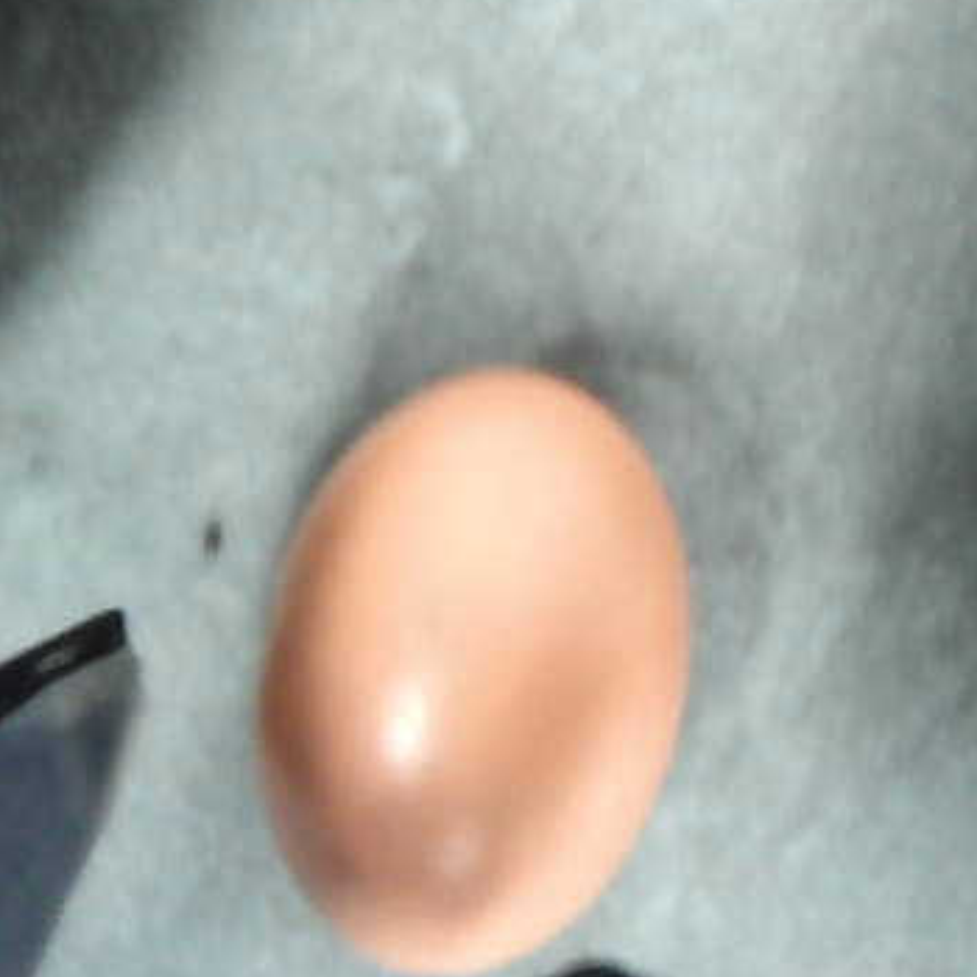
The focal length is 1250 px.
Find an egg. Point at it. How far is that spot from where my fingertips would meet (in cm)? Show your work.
Where the fingertips would meet: at (576, 643), depth ≈ 13.4 cm
Egg: at (473, 696), depth ≈ 11.9 cm
Ahead = object depth − fingertip depth = 11.9 − 13.4 = -1.5 cm
Right of the fingertips ≈ -1.0 cm
Down from the fingertips ≈ 0.2 cm
Straight-line distance = √(ahead² + right² + down²) = √((-1.5)² + (-1.0)² + 0.2²) = 1.8 cm
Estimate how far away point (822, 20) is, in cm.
15.3
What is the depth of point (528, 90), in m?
0.156
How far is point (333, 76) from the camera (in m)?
0.158
